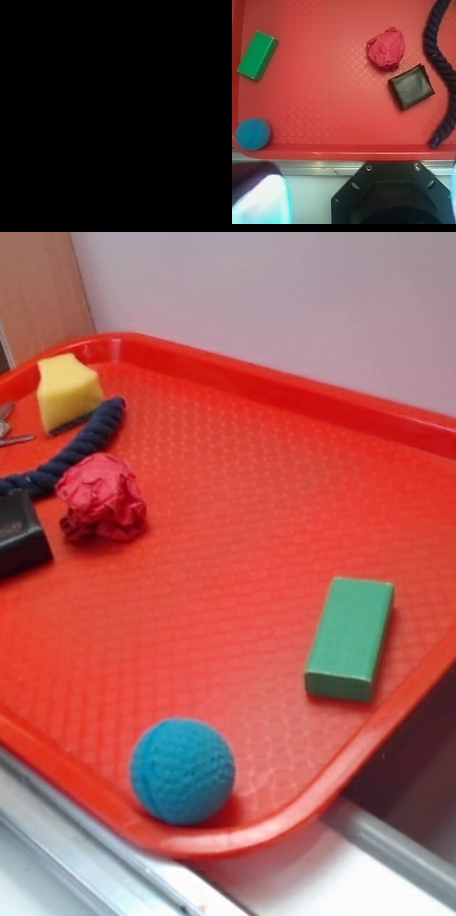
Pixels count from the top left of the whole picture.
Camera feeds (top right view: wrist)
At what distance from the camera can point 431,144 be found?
0.272 m

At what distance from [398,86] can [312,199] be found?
0.611ft

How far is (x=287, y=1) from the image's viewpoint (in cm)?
30.8

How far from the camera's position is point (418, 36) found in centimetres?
28.6

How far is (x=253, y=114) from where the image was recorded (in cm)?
30.9

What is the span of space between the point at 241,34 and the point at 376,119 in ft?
0.721

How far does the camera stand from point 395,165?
0.271 metres

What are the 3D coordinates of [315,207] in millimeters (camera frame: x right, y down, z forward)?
(-38, 126, 305)

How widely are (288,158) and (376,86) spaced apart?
146 millimetres

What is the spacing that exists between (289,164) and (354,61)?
16.1 centimetres

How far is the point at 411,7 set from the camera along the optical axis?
28.8cm

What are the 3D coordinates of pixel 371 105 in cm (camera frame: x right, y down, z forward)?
(3.5, -0.8, 29.2)

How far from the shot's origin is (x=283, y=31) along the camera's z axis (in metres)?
0.308

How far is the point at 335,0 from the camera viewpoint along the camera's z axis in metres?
0.301
